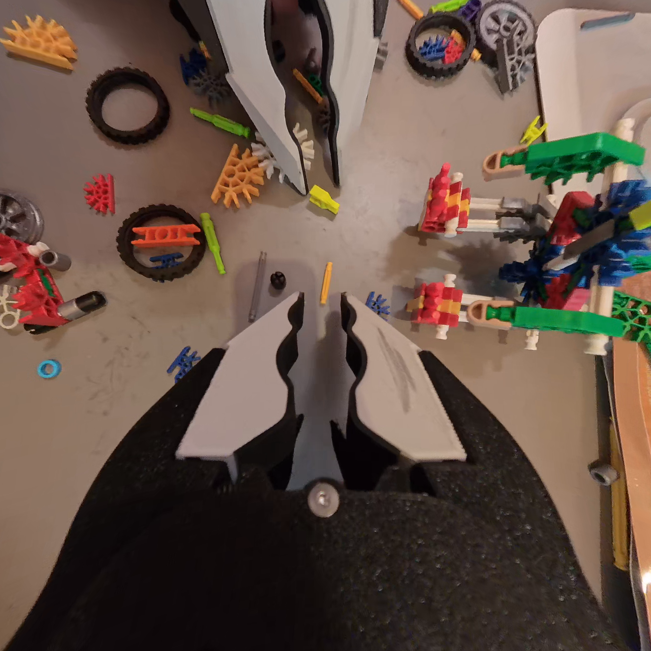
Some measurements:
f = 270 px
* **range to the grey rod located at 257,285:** 6.4 inches
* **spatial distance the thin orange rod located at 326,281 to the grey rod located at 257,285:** 1.6 inches
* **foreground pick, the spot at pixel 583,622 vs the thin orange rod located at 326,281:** The spot at pixel 583,622
